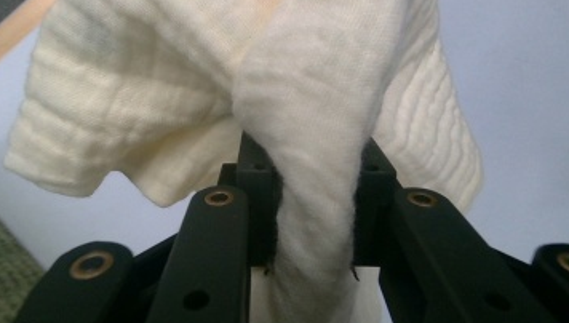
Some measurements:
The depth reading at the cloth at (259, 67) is 9 cm.
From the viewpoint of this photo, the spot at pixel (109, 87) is 10 cm away.
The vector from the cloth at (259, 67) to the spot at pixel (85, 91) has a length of 6 cm.
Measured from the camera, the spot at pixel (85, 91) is 10 cm away.
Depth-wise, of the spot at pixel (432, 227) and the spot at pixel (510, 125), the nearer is the spot at pixel (432, 227).
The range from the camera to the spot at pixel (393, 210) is 8 cm.
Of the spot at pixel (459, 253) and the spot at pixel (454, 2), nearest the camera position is the spot at pixel (459, 253).
